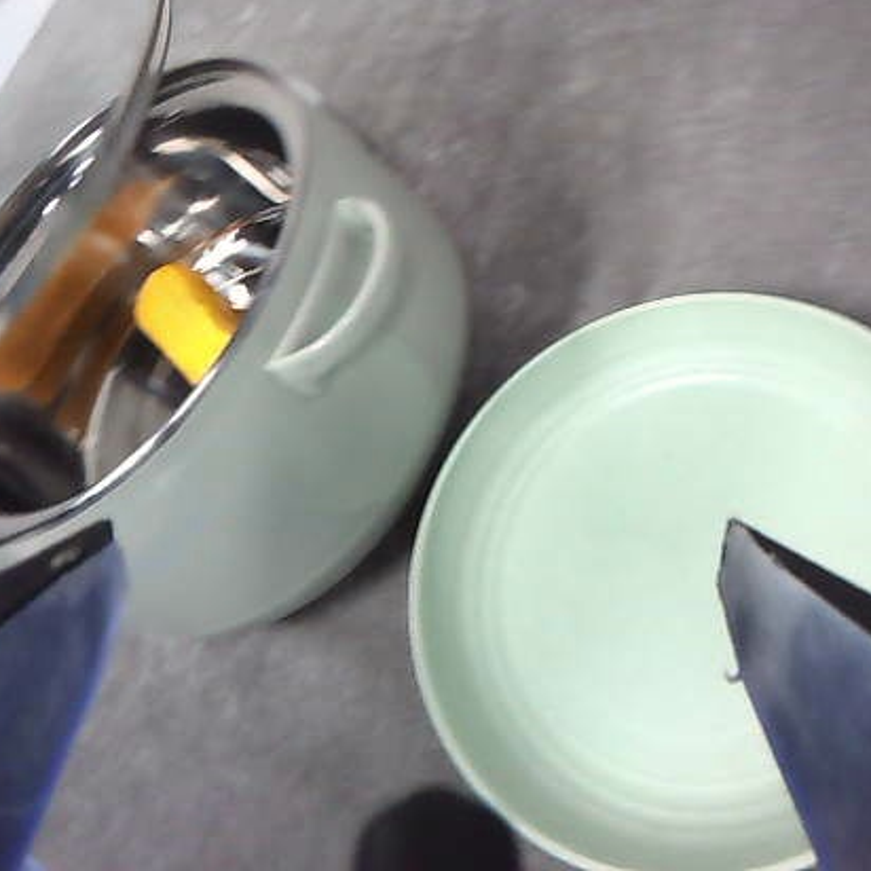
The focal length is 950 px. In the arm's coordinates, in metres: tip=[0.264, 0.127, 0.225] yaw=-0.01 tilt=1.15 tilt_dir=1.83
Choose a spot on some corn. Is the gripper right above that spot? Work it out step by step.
Corn: pixel (184, 320)
Where the gripper would land: (792, 867)
Offset right in the picture ~ -0.196 m
Offset up in the picture ~ 0.227 m
Picture right, in the arm's axes = (cos(yaw), sin(yaw)) = (cos(-0.01), sin(-0.01)) = (1.000, -0.010)
Picture up, in the arm's axes = (-sin(yaw), cos(yaw)) = (0.010, 1.000)
Move = offset right * picture right + offset up * picture up = -0.196 * (1.000, -0.010) + 0.227 * (0.010, 1.000) = (-0.194, 0.229) m
Target = tip + move = (0.264, 0.127) + (-0.194, 0.229) = (0.070, 0.356) m
Distance to move = sqrt((-0.194)**2 + 0.229**2) = 0.300 m
Lined up (within 0.02 m)? 0.300 >= 0.02, so no
